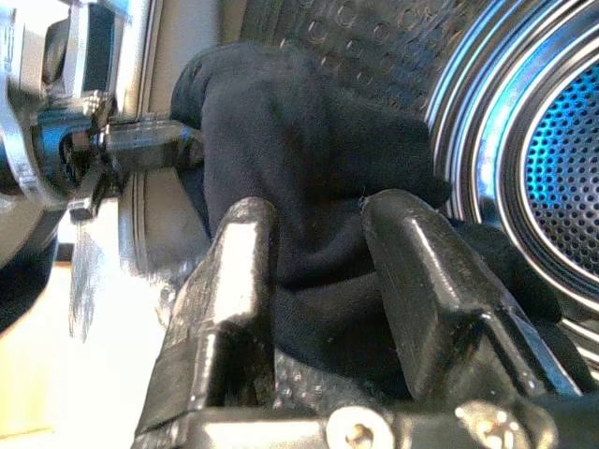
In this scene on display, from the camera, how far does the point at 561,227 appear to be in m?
0.542

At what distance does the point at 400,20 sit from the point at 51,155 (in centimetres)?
47.4

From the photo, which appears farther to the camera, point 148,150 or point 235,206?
point 148,150

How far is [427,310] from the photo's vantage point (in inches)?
2.53

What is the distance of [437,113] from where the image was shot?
602 mm

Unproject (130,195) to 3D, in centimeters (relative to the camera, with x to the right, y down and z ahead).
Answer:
(-10.8, -1.6, 23.8)

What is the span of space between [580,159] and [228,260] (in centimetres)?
62.4

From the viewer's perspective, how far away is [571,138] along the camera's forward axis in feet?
1.741

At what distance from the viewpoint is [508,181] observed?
586mm

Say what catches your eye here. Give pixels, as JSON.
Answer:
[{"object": "garment", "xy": [299, 168]}]

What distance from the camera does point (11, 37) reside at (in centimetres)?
16.2

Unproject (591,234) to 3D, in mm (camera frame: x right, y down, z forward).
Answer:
(398, 18, 513)

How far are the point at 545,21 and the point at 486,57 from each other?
0.079m

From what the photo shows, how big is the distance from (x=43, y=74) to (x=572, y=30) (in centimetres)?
61.7

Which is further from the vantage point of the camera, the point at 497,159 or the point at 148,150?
the point at 497,159

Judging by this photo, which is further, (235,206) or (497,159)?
(497,159)

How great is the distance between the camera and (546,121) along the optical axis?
21.55 inches

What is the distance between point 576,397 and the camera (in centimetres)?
6.0
